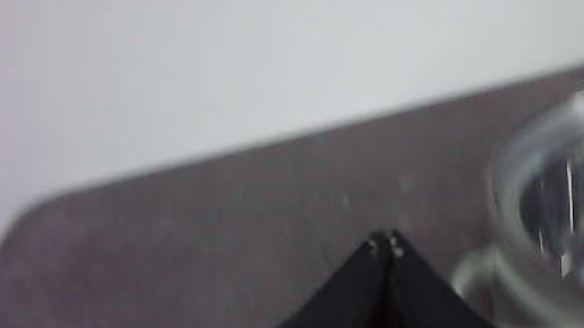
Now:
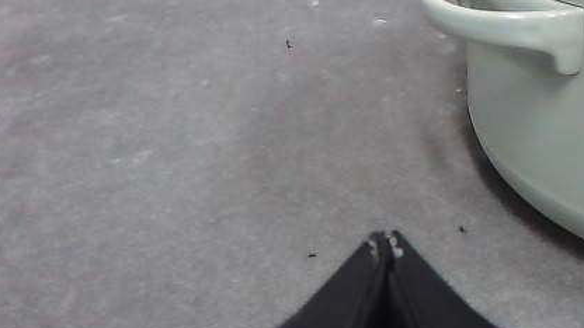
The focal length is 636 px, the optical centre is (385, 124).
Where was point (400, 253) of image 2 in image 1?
on the gripper
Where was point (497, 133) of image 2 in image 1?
out of view
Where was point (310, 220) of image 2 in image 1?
out of view
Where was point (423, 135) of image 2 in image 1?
out of view
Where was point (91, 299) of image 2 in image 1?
out of view
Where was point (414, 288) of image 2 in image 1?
on the gripper
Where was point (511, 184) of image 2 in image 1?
out of view
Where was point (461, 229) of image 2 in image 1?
out of view
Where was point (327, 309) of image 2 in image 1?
on the gripper
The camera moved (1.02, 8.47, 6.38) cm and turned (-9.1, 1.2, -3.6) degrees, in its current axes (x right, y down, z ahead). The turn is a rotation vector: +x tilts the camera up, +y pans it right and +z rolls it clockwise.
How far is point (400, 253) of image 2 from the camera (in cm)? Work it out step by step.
Same point in image 1: it moves with the camera, so can't triangulate
Depth by eye ≈ 11.9 cm
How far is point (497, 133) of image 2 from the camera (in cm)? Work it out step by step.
Same point in image 1: out of view, so can't triangulate
Depth by eye ≈ 29.5 cm
